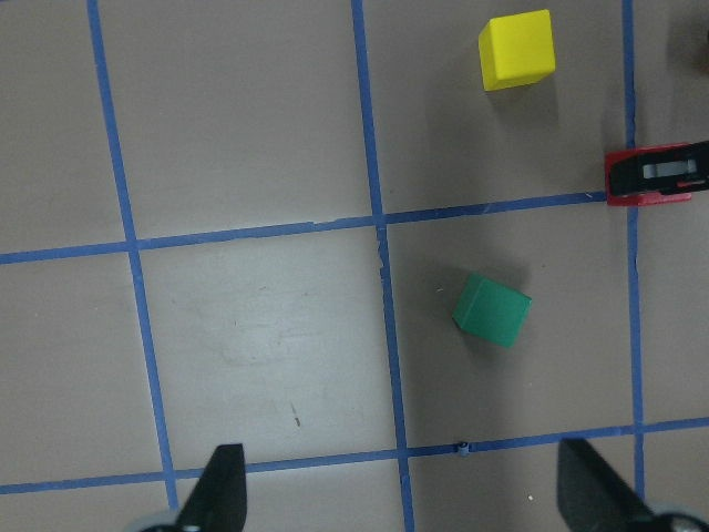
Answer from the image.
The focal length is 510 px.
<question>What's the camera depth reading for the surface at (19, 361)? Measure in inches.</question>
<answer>~20.0 in</answer>
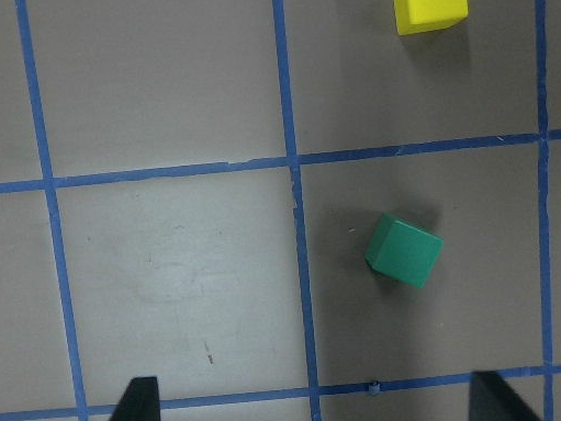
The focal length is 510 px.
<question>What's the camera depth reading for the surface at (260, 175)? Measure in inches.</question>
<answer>~19.4 in</answer>
